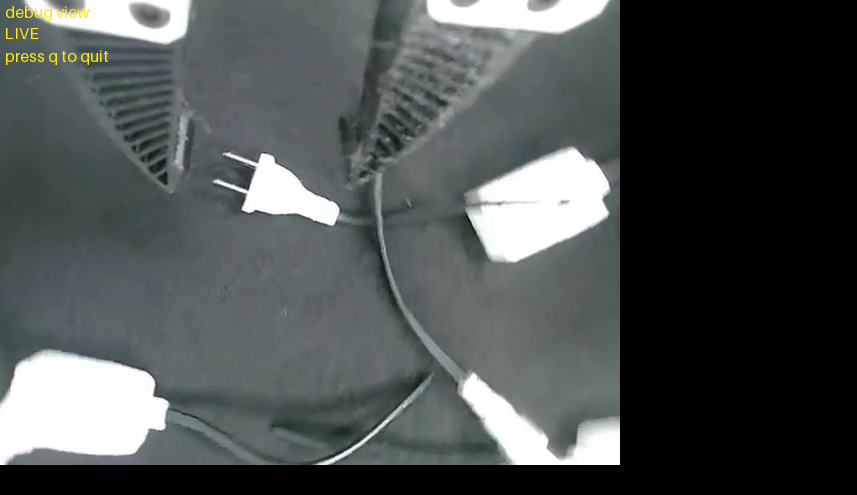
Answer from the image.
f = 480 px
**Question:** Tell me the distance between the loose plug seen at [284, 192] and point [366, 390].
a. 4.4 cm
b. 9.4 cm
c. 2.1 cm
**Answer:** b

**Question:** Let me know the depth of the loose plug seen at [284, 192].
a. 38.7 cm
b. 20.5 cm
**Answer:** b

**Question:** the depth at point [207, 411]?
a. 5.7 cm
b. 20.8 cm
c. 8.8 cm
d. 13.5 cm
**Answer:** b

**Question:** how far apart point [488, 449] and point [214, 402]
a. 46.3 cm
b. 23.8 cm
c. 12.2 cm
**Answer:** c

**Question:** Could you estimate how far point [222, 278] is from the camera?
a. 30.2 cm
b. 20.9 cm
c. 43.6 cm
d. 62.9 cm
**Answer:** b

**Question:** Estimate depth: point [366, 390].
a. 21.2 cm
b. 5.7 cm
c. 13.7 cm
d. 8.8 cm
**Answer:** a

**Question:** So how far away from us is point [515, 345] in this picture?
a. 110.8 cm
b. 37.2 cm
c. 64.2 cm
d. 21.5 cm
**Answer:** d

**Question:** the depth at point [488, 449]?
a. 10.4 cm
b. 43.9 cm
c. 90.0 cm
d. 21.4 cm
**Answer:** d

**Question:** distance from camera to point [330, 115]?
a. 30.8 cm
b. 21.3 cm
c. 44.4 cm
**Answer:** b

